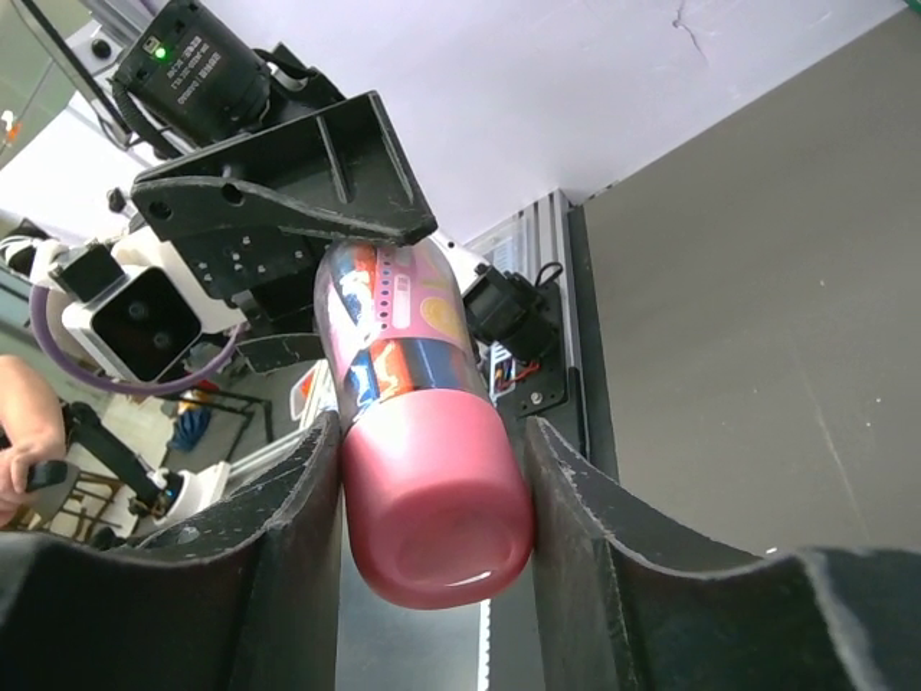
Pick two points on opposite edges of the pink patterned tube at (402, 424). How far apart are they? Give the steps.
Real span ≈ 3.5 cm
Opposite edges: (345, 433), (493, 410)
Span in pixels = √((493 - 345)² + (433 - 410)²) = 150 px
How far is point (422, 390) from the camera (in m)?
0.135
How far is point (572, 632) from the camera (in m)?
0.092
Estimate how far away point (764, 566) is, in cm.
4.1
